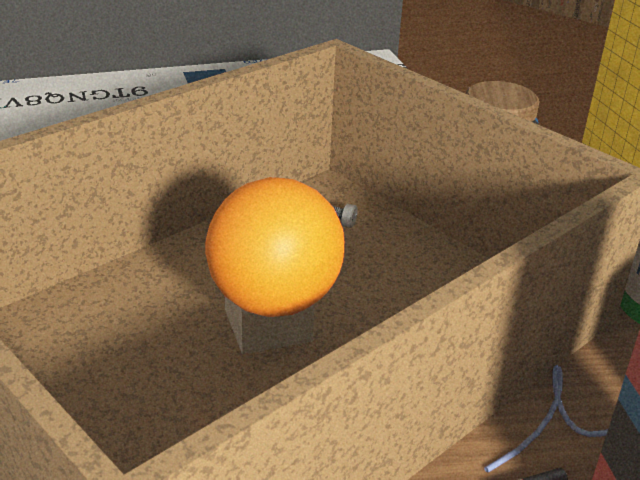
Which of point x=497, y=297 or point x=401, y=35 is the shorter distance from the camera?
point x=497, y=297

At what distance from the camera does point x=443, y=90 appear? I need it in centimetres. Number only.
65.2

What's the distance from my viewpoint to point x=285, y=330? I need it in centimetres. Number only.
57.2

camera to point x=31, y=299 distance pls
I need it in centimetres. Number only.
61.1

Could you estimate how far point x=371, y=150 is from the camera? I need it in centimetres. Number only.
73.2

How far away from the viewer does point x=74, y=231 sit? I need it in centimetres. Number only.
61.7

